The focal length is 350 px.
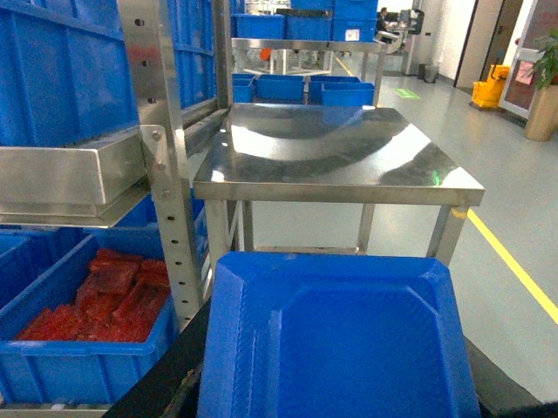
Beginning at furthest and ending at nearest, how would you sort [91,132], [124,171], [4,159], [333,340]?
[91,132] > [124,171] > [4,159] > [333,340]

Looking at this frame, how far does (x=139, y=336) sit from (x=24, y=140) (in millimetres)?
532

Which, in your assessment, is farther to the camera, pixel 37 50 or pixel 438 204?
pixel 438 204

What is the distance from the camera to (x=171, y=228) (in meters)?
0.608

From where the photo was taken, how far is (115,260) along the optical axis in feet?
3.389

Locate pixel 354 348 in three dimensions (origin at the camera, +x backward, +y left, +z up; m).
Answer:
(-0.063, -0.012, -0.024)

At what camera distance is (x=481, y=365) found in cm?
6.5

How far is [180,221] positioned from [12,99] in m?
0.280

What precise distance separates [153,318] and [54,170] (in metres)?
0.546

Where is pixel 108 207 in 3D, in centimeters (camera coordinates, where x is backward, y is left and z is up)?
(-47.5, 24.2, 1.3)

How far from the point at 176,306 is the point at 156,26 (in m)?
0.502

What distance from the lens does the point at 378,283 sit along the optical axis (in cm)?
6.6

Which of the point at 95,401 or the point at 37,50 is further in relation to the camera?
the point at 95,401

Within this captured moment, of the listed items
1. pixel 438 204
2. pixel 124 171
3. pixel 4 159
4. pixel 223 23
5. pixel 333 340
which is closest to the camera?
pixel 333 340

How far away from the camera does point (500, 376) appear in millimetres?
65

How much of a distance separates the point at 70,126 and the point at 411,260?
558 mm

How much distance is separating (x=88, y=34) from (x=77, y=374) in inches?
24.24

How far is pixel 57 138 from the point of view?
472 millimetres

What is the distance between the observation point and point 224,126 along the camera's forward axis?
37.24 inches

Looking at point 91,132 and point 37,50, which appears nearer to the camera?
point 37,50

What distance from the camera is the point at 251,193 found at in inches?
25.83

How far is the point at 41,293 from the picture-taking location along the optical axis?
2.714ft

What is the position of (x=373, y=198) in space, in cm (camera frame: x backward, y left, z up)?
(-66.4, -16.2, 3.7)
